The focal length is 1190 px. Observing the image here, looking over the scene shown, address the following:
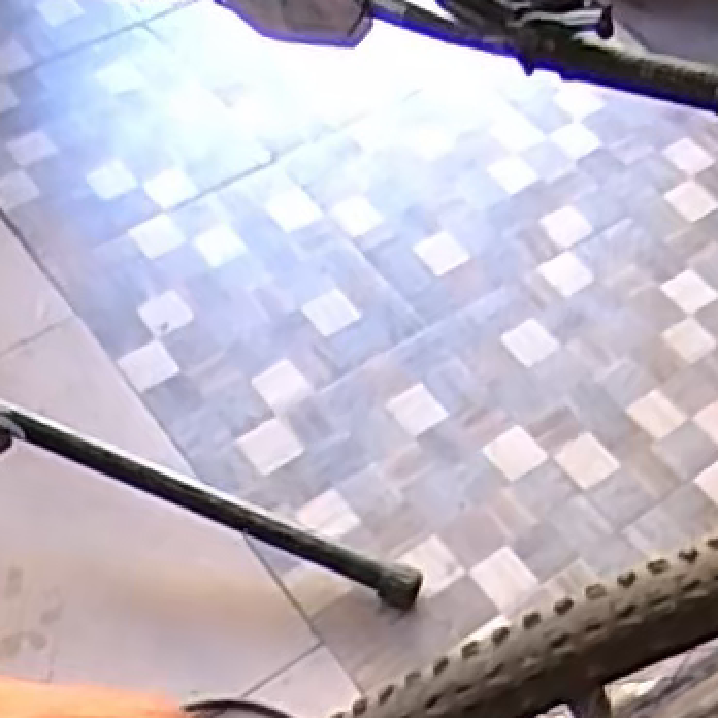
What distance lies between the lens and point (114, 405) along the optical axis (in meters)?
1.58

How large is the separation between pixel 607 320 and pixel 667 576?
3.372ft

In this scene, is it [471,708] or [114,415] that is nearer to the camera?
[471,708]

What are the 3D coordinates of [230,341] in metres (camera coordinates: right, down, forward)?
(-0.177, -0.024, 1.648)

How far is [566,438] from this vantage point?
1.59 m

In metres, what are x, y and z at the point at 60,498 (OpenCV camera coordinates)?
(-0.376, 0.176, 1.511)

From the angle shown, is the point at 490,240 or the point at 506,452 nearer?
the point at 506,452

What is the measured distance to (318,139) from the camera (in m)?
1.85

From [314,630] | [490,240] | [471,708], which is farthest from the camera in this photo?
[490,240]

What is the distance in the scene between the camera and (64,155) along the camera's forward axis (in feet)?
6.15

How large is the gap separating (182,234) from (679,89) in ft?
3.23

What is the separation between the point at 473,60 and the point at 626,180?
1.024 feet

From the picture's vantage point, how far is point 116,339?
1.67 m

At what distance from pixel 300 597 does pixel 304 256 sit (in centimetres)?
54.2

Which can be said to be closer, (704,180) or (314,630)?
(314,630)

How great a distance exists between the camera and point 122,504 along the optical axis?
1488mm

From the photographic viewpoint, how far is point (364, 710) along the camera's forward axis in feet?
2.53

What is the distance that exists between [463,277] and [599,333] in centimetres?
21.4

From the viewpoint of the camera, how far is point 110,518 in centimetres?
150.4

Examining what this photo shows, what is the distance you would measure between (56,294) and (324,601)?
2.039 feet

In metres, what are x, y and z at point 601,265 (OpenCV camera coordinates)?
(0.361, -0.140, 1.770)

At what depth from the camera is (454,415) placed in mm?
1623

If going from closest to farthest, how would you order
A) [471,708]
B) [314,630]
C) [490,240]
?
[471,708], [314,630], [490,240]
